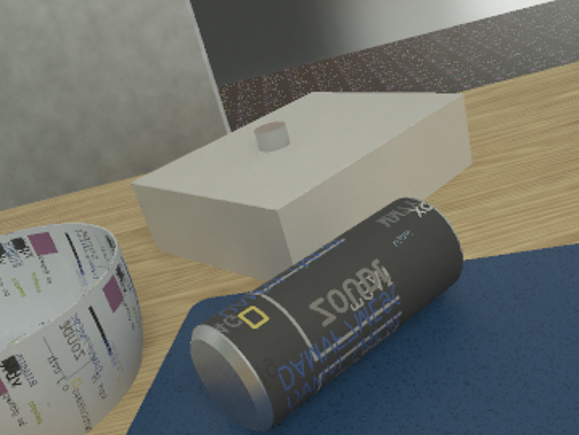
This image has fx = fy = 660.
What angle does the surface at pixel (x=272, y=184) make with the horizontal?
approx. 0°

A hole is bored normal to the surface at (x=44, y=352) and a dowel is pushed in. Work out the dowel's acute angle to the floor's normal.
approx. 89°

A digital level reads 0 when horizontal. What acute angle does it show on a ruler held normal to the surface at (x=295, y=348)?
approx. 26°

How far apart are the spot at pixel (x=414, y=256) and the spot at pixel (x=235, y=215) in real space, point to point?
approx. 12.8cm

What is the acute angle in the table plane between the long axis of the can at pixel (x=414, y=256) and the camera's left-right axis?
approx. 40°

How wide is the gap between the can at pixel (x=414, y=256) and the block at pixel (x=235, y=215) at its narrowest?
approx. 3.9cm

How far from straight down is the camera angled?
approx. 67°

